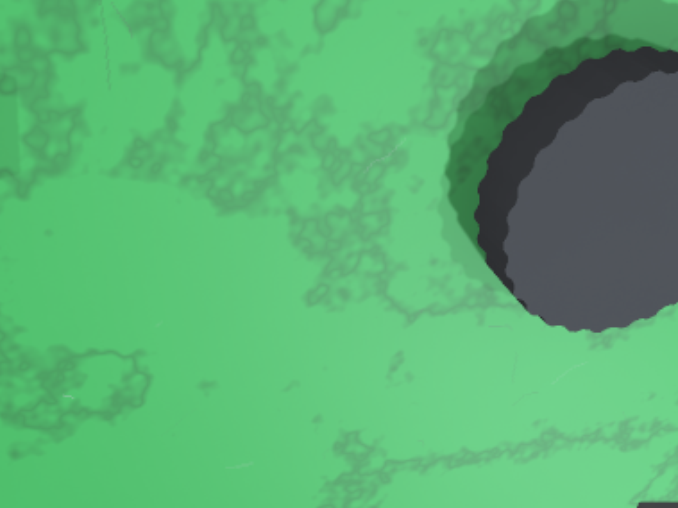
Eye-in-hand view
Who is nearer to the camera, the spot at (464, 453) or the cap seen at (621, 188)? Tell me briefly.

The cap seen at (621, 188), I think.

Between the spot at (496, 360) and the spot at (492, 177), which is at greater depth? Answer in a sentence.

The spot at (496, 360) is further away.

For the spot at (197, 92) and the spot at (432, 412), which is farther from the camera? Answer in a sentence.

It would be the spot at (432, 412).

how far away is the spot at (533, 29) from the camera in this shot
Tell me briefly.

Roughly 17.6 cm from the viewpoint.

